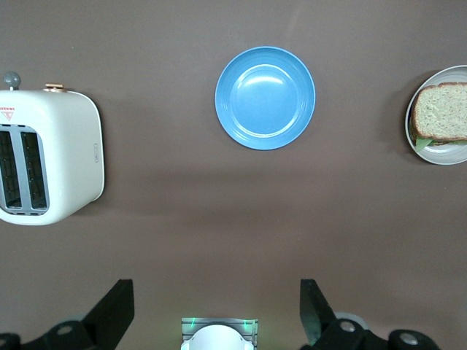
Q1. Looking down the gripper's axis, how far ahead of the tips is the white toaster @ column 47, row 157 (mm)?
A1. Close to 289 millimetres.

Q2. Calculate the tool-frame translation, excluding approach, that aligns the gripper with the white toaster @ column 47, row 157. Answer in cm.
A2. The gripper should go 29.0 centimetres to the left and 7.1 centimetres up.

